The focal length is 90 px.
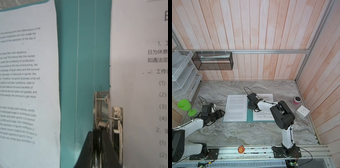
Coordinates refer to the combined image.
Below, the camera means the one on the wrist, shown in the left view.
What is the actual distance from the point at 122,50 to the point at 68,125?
3.69 inches

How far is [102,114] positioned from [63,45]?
0.086 metres

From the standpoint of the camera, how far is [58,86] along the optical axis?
11.4cm

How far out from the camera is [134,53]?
3.27 inches

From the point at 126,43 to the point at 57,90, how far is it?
3.47 inches

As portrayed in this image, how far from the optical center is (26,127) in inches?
5.20

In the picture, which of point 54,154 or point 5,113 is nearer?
point 54,154

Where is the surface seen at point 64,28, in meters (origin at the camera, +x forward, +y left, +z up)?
(0.114, 0.022, 0.062)

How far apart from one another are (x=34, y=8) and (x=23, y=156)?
7.15 inches

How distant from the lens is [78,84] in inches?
4.10

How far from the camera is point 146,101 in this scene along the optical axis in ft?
0.258

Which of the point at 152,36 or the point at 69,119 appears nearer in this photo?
the point at 152,36

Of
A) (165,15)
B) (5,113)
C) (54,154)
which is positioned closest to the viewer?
(165,15)

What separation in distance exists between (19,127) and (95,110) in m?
0.108

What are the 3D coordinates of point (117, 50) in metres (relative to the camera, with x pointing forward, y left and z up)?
(0.089, -0.033, 0.031)

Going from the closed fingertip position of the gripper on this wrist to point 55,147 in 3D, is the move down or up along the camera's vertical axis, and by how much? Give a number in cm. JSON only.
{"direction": "down", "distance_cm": 2.0}

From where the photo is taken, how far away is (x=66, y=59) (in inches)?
4.35

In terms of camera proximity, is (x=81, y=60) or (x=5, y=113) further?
(x=5, y=113)

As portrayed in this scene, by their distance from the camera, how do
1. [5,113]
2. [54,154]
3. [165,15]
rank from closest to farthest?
[165,15] < [54,154] < [5,113]

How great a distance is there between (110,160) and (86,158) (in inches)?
0.63

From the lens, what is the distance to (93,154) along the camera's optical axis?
0.084 metres

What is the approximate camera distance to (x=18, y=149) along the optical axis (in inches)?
5.38

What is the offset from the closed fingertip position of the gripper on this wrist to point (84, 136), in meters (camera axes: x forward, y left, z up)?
(0.007, 0.011, -0.003)

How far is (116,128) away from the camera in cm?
8.7

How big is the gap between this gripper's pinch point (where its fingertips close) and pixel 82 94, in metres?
0.041

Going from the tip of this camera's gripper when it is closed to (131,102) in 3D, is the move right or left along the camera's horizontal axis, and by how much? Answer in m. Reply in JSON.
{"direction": "right", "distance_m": 0.034}

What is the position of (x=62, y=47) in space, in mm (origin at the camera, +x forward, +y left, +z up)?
(114, 24, 40)
